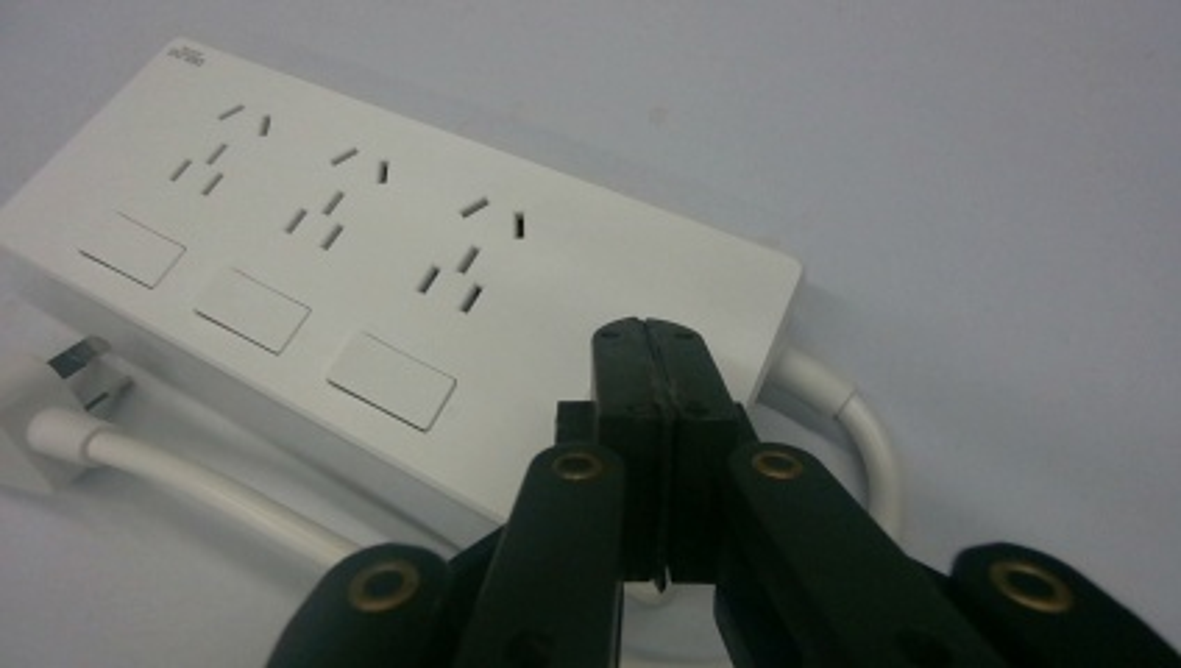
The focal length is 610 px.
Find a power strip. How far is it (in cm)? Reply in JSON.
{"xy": [363, 276], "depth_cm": 15.4}
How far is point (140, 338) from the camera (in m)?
0.18
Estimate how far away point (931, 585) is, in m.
0.05
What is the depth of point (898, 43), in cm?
20.6
